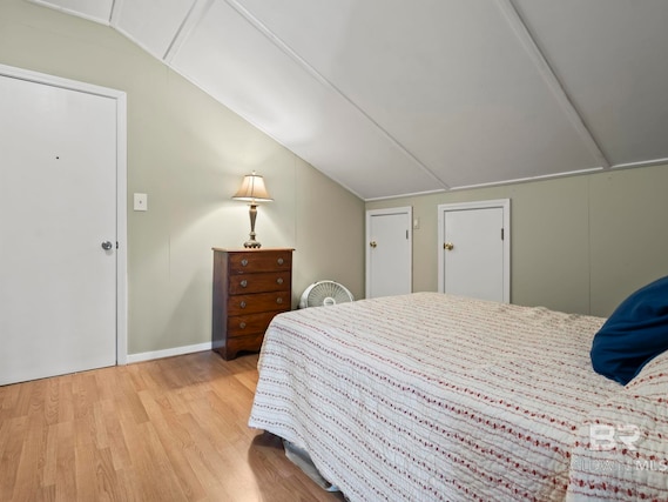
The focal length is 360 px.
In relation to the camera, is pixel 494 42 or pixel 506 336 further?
pixel 494 42

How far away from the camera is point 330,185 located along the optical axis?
3.77 meters

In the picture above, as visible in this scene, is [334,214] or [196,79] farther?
[334,214]

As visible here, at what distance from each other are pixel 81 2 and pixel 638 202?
12.1 ft

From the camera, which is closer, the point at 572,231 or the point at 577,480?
the point at 577,480

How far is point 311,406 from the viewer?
1.38 meters

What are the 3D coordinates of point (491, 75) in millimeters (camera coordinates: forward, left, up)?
(1942, -836, 932)

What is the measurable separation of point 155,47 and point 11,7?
0.81 metres

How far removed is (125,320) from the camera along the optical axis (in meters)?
2.65

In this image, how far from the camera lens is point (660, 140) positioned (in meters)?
1.98

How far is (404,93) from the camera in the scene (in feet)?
7.44

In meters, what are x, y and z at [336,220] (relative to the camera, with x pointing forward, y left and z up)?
(3.82, -0.02, 0.32)

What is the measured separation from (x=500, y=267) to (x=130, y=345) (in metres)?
2.87

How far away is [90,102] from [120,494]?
242cm

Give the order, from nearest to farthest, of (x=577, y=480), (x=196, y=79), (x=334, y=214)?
(x=577, y=480)
(x=196, y=79)
(x=334, y=214)

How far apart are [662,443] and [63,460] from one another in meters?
1.99

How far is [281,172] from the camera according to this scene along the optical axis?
3.41m

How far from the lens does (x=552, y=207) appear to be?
8.41 ft

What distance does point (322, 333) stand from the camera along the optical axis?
146 centimetres

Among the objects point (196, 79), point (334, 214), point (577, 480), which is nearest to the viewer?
point (577, 480)

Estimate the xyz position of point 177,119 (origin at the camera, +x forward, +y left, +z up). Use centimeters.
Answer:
(284, 123, 103)

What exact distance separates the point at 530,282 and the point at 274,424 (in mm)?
2105

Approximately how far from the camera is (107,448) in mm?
1603
